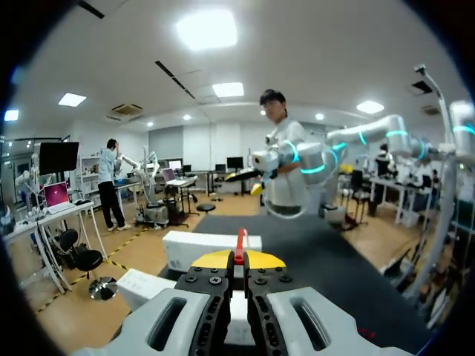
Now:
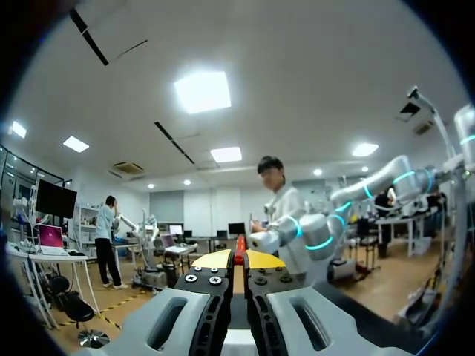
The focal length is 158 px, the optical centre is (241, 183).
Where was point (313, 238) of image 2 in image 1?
[308, 162]
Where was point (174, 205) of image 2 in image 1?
[174, 141]
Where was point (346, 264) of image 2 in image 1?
[337, 210]
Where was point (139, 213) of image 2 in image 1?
[140, 151]
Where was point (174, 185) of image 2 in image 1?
[174, 121]
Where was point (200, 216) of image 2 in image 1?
[199, 151]
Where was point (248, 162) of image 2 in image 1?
[250, 98]
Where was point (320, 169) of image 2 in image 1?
[322, 114]
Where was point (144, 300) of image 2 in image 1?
[147, 236]
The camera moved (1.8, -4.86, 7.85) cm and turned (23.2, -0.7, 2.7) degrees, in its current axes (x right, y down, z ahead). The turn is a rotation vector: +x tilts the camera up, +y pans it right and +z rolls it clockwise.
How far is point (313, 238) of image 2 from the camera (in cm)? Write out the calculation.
Same point in image 1: (308, 162)
Lens distortion: too large to triangulate
Depth by eye: about 45.9 cm
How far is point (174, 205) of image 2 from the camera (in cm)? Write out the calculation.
Same point in image 1: (174, 141)
Lens distortion: too large to triangulate
Depth by eye: about 523.9 cm
